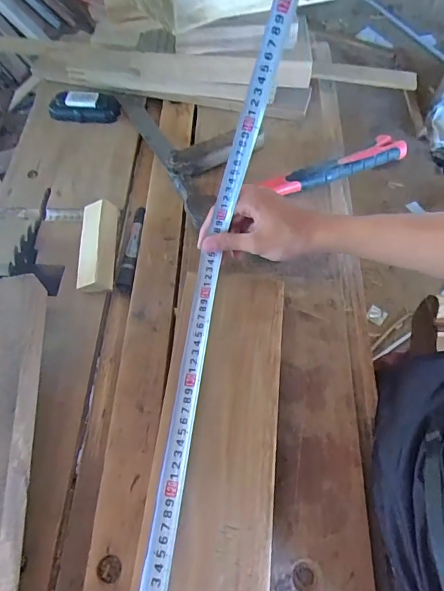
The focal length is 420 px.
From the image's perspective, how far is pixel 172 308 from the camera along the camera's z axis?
20.14 inches

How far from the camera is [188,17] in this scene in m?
0.492

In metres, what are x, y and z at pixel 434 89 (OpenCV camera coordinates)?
(0.925, -0.898, 1.805)

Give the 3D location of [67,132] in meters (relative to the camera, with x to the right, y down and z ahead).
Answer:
(-0.246, -0.259, 0.661)

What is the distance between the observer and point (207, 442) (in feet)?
1.286

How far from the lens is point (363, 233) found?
41.9cm

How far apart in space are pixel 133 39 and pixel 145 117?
0.124 meters

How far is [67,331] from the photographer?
1.657 ft

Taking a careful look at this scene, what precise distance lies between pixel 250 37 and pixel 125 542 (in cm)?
64.0

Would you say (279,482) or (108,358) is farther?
(108,358)

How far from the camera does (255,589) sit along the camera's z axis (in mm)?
342

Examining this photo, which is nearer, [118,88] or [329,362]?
[329,362]

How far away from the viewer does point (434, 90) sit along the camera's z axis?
1806 mm

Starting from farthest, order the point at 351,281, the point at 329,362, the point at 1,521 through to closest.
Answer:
the point at 351,281 → the point at 329,362 → the point at 1,521

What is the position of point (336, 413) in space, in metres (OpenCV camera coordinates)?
(0.124, 0.128, 0.450)

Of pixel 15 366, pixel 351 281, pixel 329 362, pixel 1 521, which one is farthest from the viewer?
pixel 351 281

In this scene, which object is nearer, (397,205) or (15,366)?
(15,366)

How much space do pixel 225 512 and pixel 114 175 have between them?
1.555ft

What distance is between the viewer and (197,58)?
0.603m

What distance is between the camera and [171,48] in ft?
1.999

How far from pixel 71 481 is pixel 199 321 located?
0.706 feet

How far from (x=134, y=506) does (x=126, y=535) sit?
1.00 inches

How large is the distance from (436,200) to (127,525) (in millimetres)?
1717
